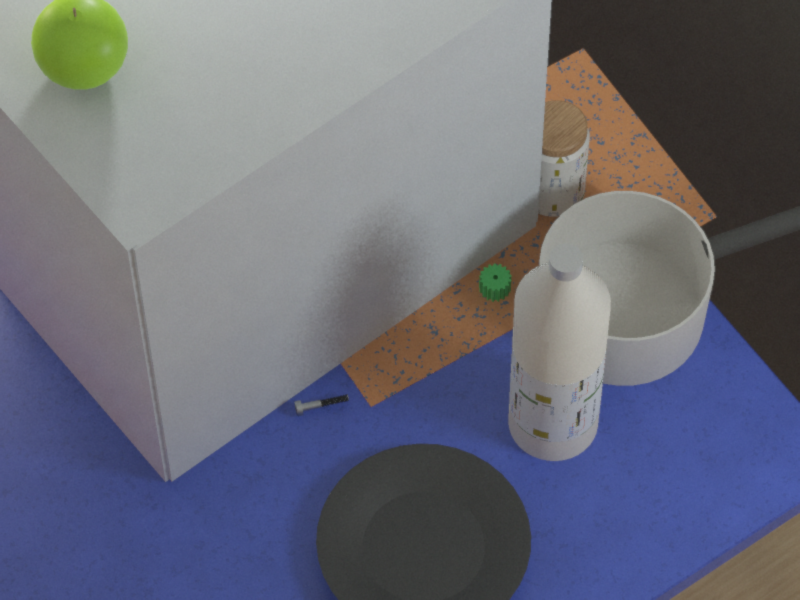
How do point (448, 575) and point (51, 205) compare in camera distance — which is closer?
point (51, 205)

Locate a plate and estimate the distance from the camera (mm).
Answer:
(423, 528), 2890 mm

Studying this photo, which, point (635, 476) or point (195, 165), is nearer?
point (195, 165)

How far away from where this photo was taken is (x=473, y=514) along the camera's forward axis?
9.505 ft

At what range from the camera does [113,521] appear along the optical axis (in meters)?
2.901

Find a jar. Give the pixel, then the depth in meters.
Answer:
(563,158), 2.975 meters

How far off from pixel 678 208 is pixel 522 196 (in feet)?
0.510

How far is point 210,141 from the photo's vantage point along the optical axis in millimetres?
2600

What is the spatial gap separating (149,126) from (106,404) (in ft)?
1.381

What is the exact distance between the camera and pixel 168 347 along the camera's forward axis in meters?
2.713

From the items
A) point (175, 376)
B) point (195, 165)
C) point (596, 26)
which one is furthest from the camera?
point (596, 26)

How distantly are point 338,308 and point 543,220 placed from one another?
0.932ft

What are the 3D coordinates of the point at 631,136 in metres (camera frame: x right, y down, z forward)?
(0.240, -0.169, 3.117)

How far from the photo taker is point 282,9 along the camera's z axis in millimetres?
2669

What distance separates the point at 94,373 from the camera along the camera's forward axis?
2.904 metres

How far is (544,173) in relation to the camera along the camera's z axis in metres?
2.996

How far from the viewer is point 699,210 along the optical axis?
3071mm

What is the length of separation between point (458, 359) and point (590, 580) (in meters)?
0.271

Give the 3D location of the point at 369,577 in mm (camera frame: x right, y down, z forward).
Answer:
(-29, 264, 2863)
